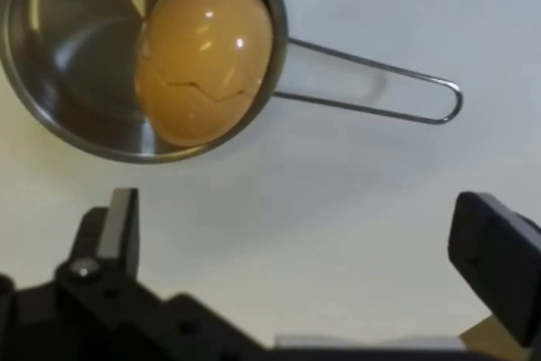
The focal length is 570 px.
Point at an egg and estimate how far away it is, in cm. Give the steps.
Position in the image: (203, 45)
Edge pixels: (139, 36), (261, 83)
Size in the image = sqrt((261 - 139)^2 + (83 - 36)^2) = 131 px
Actual size: about 4.4 cm
Distance from the camera = focal length * actual size / size in the image = 570 * 4.4 / 131 = 19.1 cm
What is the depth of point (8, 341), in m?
0.10
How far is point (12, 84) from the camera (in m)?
0.21
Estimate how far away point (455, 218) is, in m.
0.16
